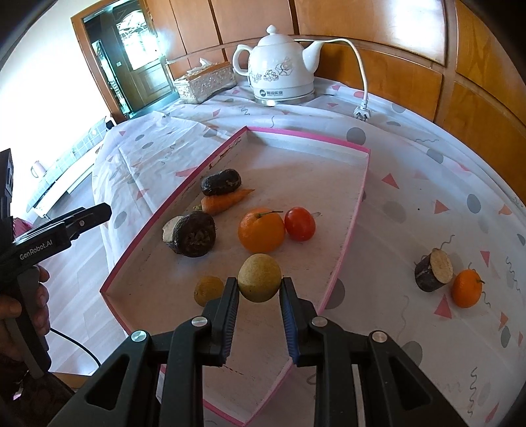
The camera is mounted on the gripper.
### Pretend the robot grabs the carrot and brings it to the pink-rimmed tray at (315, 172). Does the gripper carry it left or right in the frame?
right

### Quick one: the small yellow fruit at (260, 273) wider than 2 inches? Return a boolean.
False

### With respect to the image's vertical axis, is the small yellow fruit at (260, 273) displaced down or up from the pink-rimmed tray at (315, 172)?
down

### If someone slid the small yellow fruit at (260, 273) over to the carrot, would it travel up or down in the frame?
up

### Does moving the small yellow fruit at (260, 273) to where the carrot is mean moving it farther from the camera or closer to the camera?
farther

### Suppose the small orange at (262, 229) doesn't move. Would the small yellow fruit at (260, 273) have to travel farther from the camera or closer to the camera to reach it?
farther

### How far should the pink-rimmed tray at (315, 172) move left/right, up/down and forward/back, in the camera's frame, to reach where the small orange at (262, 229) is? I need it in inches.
left: 2.6 / down: 2.7 / back: 2.9

